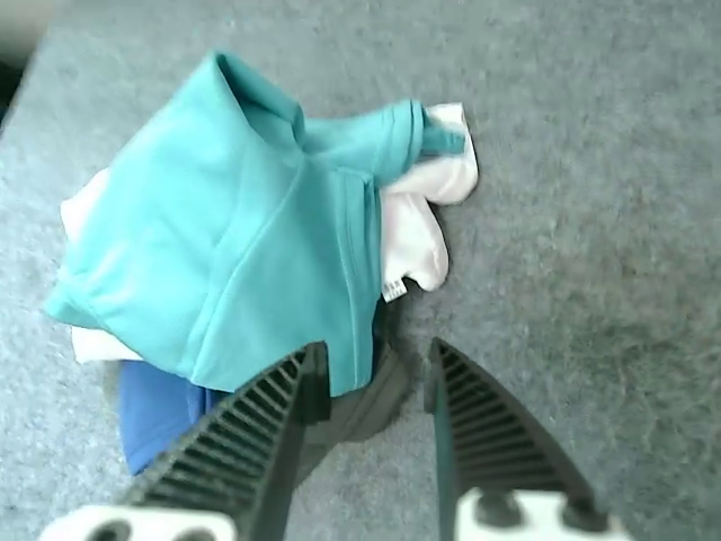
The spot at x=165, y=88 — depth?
379 millimetres or so.
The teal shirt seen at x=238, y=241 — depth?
219 millimetres or so.
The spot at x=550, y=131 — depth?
301 millimetres or so.
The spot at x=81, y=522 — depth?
73 millimetres or so.
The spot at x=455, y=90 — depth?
316 millimetres or so.
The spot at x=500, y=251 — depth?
288 millimetres or so.
